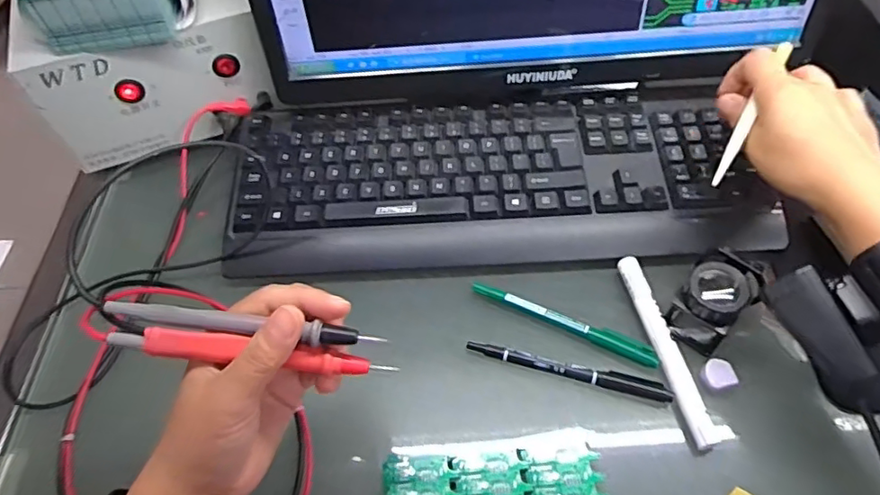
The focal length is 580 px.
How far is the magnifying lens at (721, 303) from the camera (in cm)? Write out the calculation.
Endpoints: (744, 258), (688, 346)
Physical span ≈ 7.2 cm
Span in the image = √((744 − 688)² + (346 − 258)²) = 104 px
Distance = focal length × physical span / span in the image = 580 × 7.2 / 104 = 40.2 cm
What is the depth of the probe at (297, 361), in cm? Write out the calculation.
Endpoints: (105, 339), (395, 367)
Physical span ≈ 14.7 cm
Span in the image = √((395 − 105)² + (367 − 339)²) = 291 px
Distance = focal length × physical span / span in the image = 580 × 14.7 / 291 = 29.3 cm
